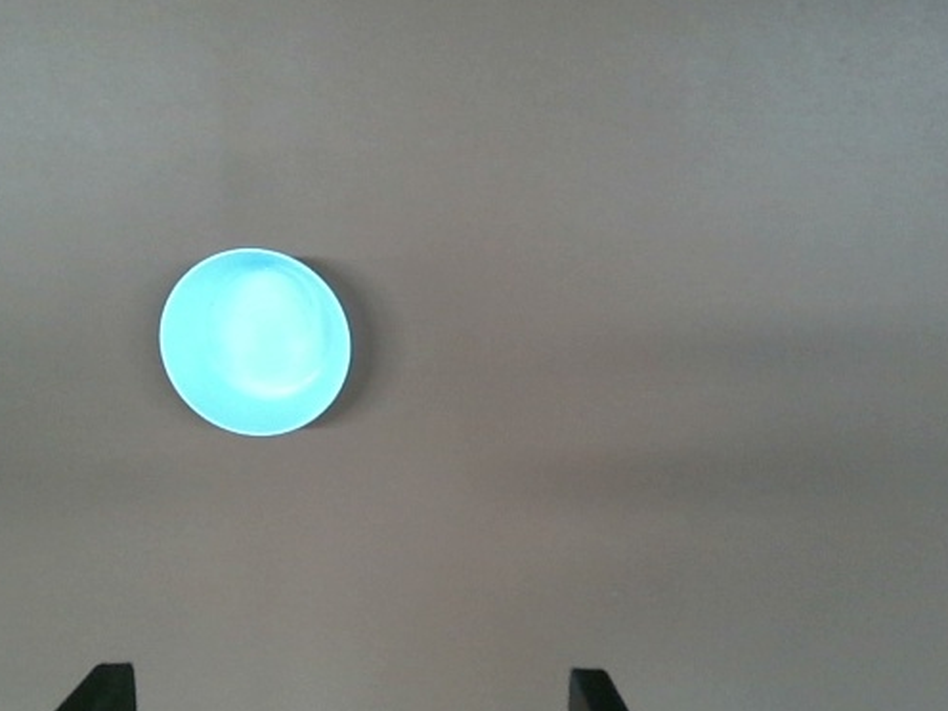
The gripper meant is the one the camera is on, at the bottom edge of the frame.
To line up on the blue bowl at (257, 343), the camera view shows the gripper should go up.
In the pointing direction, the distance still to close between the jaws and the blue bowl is 35.8 cm.
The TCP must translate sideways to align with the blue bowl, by 9.0 cm to the left.
